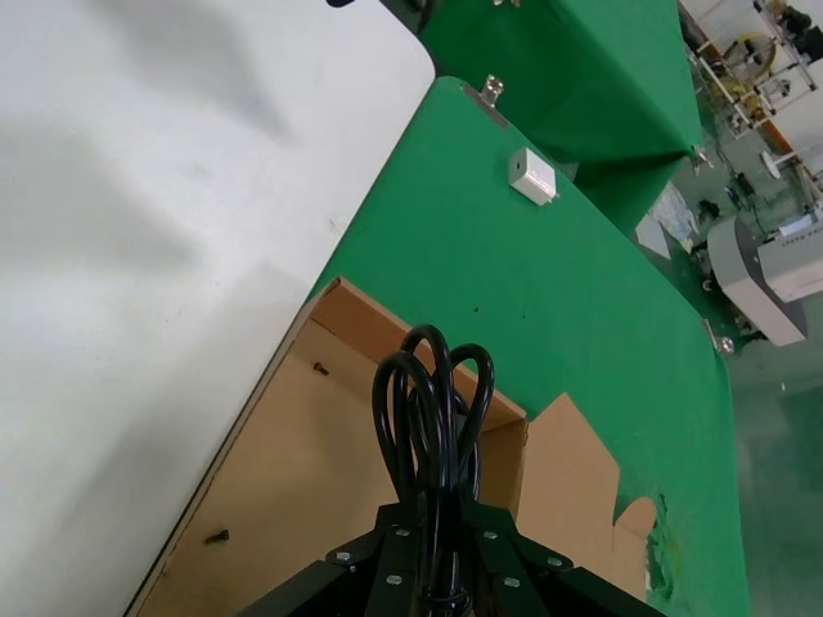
width of the white adapter located at (x=534, y=175)? (in cm)
=> 6.8 centimetres
The empty box located at (x=284, y=477) is how far from the camera? (in cm)
=> 29.6 centimetres
